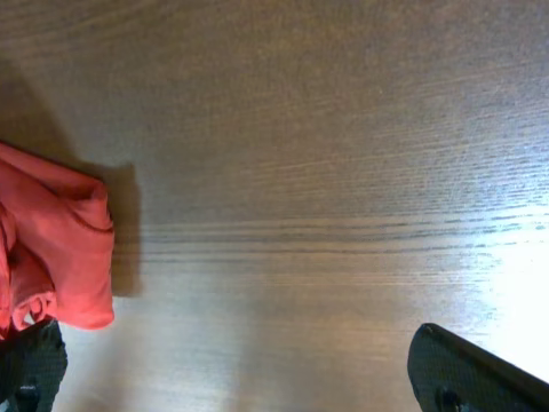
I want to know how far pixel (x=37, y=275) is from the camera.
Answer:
0.262m
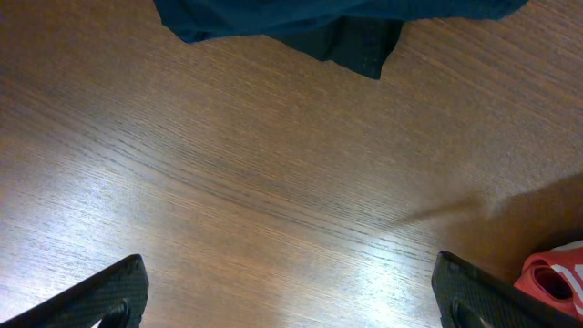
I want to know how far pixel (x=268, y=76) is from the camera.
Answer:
0.220m
